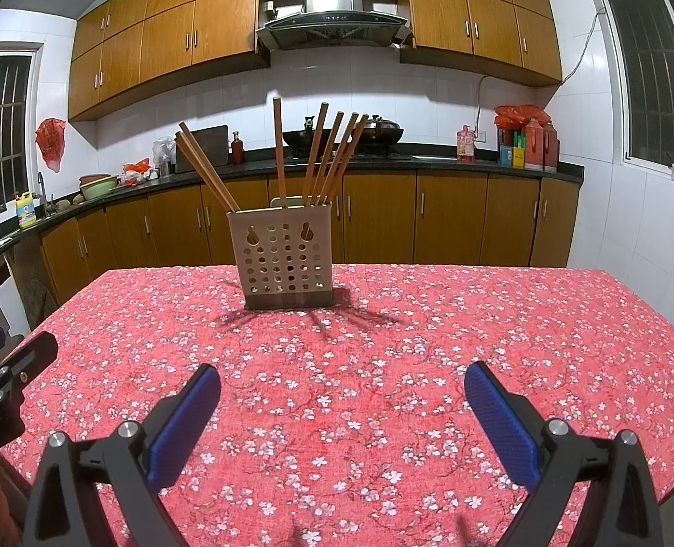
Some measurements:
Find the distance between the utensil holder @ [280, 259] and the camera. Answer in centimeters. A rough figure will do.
38 cm
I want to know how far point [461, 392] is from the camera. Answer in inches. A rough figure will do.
10 in
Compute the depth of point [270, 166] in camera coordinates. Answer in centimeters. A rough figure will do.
148 cm
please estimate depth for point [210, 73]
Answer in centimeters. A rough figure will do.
155 cm
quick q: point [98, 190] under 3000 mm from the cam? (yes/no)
Yes
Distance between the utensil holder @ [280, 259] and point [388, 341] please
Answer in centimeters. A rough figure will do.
17 cm
